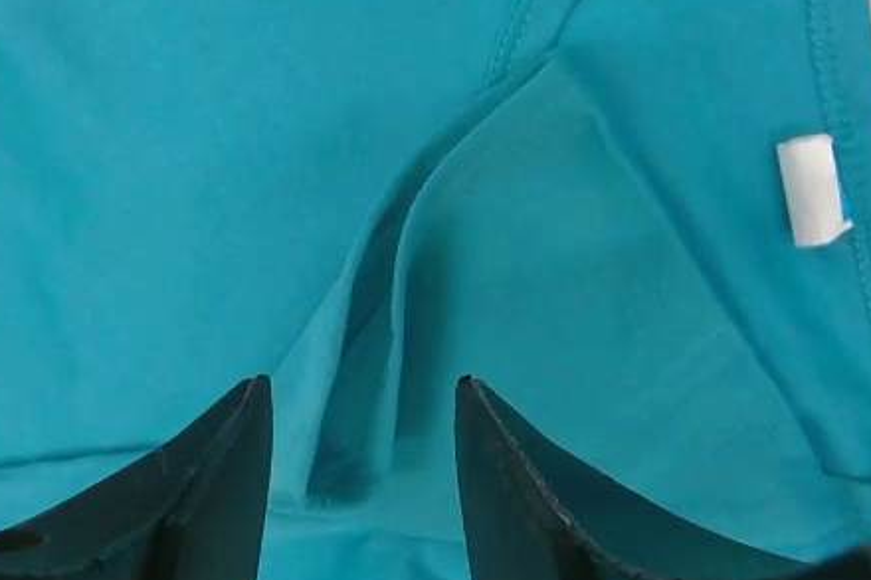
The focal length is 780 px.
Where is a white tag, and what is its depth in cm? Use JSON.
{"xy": [808, 159], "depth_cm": 18.7}
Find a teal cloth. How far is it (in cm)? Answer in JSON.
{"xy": [99, 133], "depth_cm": 23.0}
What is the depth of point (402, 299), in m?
0.220
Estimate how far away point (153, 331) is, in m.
0.245
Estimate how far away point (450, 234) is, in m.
0.215
